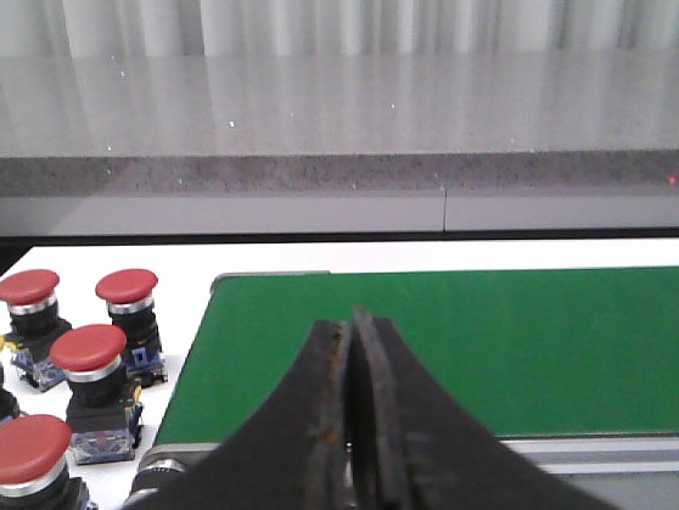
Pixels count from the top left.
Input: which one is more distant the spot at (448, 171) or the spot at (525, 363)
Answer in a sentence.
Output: Looking at the spot at (448, 171) and the spot at (525, 363), the one further back is the spot at (448, 171).
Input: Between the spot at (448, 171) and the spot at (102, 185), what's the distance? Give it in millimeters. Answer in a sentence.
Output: Measured in 3D, the distance from the spot at (448, 171) to the spot at (102, 185) is 333 millimetres.
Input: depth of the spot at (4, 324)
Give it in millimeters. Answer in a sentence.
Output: The spot at (4, 324) sits 487 millimetres from the camera.
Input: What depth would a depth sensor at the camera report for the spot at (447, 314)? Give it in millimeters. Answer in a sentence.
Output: The camera is separated from the spot at (447, 314) by 362 millimetres.
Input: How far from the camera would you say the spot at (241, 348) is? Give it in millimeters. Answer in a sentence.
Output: From the viewpoint of this photo, the spot at (241, 348) is 338 millimetres away.
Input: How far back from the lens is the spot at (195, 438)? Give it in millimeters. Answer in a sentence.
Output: The depth of the spot at (195, 438) is 278 millimetres.
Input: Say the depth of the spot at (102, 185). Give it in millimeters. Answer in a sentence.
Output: The range from the camera to the spot at (102, 185) is 581 millimetres.
